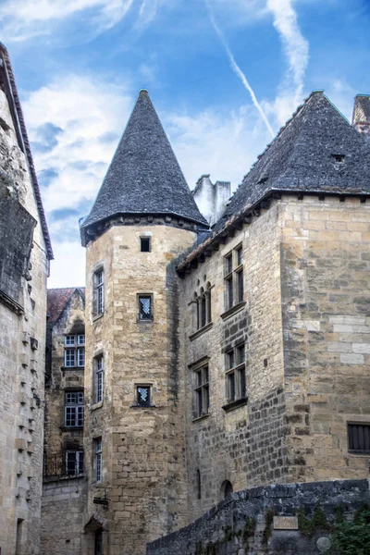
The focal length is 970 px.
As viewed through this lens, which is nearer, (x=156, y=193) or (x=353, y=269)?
(x=353, y=269)

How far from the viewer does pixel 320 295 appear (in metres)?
22.6

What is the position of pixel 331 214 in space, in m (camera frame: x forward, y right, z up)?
(23.27, 3.51, 1.52)

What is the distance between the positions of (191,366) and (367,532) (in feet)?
41.9

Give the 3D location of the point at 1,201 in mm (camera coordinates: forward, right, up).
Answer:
(24500, -4624, 1922)

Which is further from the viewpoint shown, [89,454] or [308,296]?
[89,454]

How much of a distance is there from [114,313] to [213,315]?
10.5 feet

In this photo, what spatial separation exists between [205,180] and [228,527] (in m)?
19.2

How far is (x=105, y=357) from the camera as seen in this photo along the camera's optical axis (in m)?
28.3

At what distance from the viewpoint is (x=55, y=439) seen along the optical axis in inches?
1444

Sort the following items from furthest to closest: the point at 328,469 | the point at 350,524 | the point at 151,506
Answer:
the point at 151,506, the point at 328,469, the point at 350,524

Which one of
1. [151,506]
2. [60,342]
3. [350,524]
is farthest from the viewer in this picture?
[60,342]

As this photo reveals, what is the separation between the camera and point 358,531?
15469mm

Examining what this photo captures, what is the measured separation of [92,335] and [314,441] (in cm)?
1001

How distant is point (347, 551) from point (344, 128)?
44.2ft

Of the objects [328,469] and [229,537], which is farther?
[328,469]

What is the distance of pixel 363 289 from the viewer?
22.8 meters

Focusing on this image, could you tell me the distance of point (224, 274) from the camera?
2627cm

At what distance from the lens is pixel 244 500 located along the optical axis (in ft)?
54.6

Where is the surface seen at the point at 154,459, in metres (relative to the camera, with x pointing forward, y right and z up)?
(26.97, -0.83, -5.04)

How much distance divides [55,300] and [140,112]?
11026 millimetres

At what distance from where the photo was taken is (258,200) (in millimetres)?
23531

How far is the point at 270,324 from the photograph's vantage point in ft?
75.0
